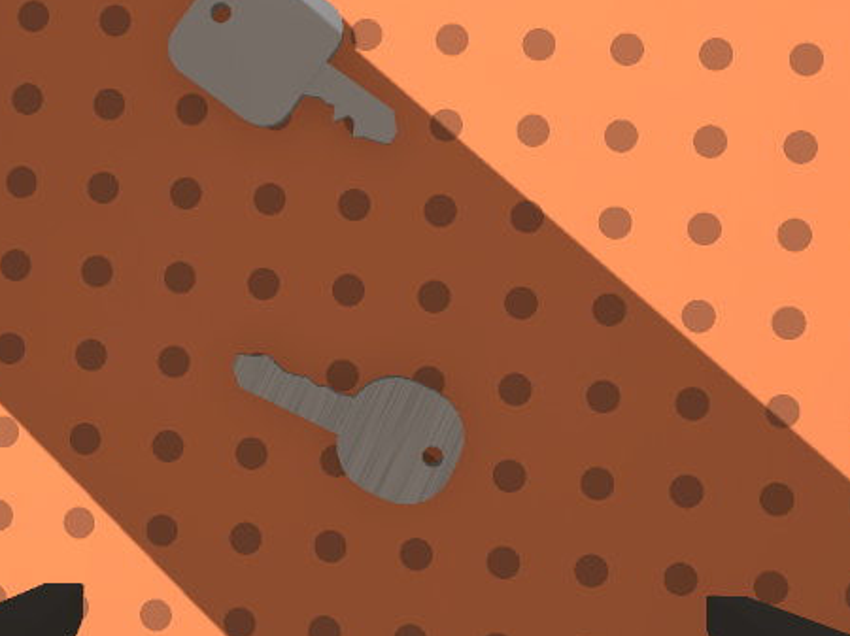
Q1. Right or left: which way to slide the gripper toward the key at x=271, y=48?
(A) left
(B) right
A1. (A) left

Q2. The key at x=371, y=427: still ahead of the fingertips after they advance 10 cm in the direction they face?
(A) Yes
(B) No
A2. (B) No

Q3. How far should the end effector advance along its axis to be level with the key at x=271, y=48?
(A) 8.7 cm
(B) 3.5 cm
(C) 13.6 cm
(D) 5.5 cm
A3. (D) 5.5 cm

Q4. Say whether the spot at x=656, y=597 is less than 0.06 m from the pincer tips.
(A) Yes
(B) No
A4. (B) No

